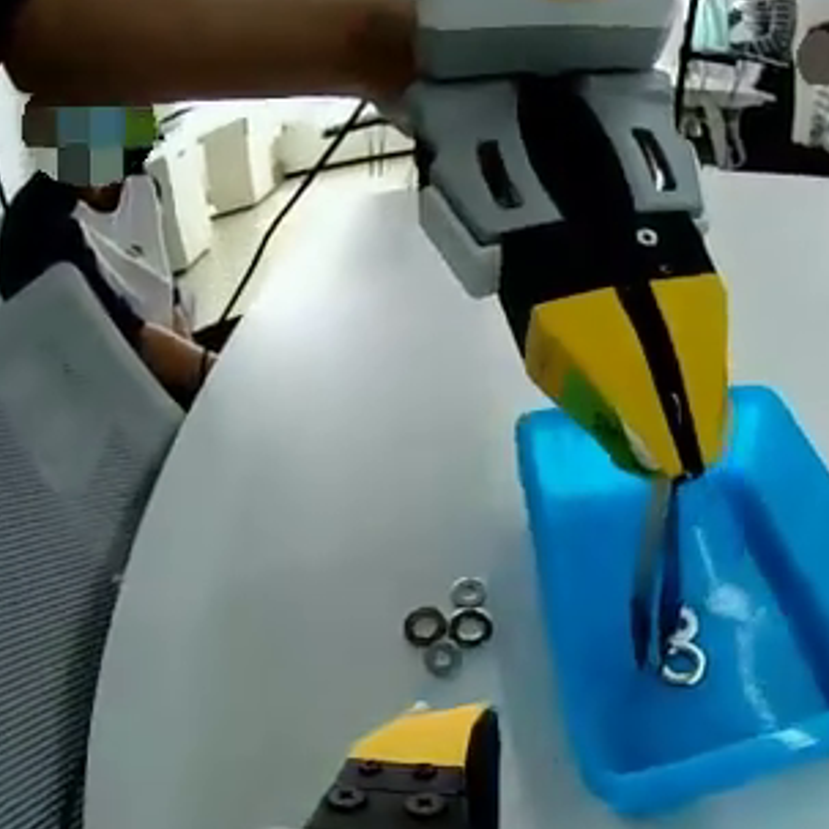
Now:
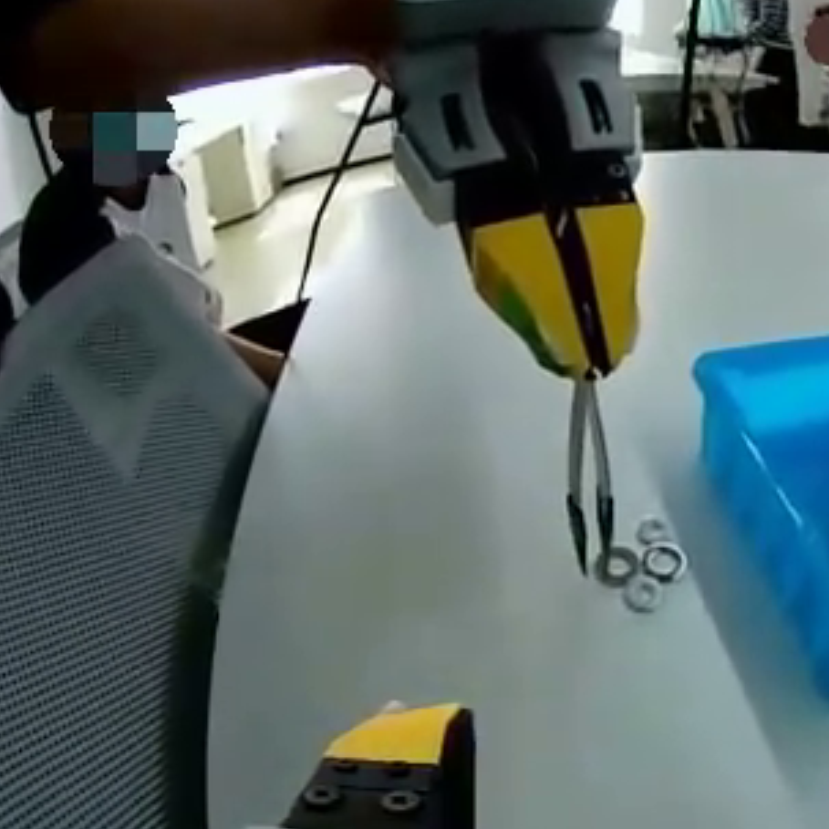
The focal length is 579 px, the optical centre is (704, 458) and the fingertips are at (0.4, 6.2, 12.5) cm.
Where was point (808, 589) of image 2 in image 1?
[578, 683]
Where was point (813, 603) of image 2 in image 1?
[580, 699]
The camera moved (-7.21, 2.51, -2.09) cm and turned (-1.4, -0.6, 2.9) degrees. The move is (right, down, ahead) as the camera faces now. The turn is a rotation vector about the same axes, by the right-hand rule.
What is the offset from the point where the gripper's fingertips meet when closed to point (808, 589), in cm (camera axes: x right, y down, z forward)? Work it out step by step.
In image 1: (578, 683)
Lens distortion: noticeable, but triangulation still works here
With the camera's turn undone = (578, 683) rotated by (1.4, 0.6, -2.9) degrees = (597, 672)
Shift in x = 597 − 808 = -211 px
Pixels from centre = 597 − 704 = -107 px
Depth = (focal length × move right − pixels from centre × move ahead) ÷ shift = (579 × (-7.21) − (-107) × (-2.09)) ÷ (-211) = (-4174.59 − 223.63) ÷ (-211) = -4398.22 ÷ (-211) = 20.8 cm
Right of the camera ≈ 3.9 cm
Down from the camera ≈ 4.9 cm
Offset = (right, down, depth) − fingertips = (3.9, 4.9, 20.8) − (0.4, 6.2, 12.5) = (3.5, -1.3, 8.3) cm
Between the fingers? no
